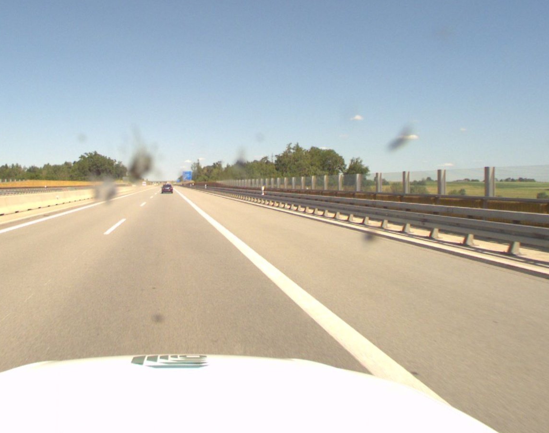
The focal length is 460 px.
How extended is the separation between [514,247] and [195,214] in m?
14.1

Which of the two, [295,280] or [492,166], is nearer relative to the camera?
[295,280]

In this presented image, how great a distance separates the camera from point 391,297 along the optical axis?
21.7 feet

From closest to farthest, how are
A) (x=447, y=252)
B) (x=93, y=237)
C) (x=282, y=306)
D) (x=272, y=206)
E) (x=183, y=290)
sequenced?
(x=282, y=306) → (x=183, y=290) → (x=447, y=252) → (x=93, y=237) → (x=272, y=206)

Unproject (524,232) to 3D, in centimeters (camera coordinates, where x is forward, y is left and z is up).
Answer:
(967, -427, -23)

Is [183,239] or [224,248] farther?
[183,239]

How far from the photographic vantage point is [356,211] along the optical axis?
16.7m

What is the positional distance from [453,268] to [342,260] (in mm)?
1781

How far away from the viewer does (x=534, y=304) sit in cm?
658

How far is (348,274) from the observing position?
8116 mm

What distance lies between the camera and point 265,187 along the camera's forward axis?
38.1 metres

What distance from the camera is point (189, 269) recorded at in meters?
8.13

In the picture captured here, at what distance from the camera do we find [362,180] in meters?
20.7

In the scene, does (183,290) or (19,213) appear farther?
(19,213)

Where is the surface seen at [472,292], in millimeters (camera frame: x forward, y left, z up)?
(7069, -2492, -963)

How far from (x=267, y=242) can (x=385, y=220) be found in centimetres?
680

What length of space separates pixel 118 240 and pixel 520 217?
28.9ft

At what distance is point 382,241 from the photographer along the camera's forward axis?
41.1 feet

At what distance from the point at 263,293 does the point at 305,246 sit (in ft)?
16.0

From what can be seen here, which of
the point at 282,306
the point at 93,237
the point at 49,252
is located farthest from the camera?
the point at 93,237

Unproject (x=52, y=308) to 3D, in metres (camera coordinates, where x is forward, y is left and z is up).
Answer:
(5.28, 2.70, -1.13)

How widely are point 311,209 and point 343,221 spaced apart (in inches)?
273

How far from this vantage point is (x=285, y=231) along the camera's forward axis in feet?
48.1
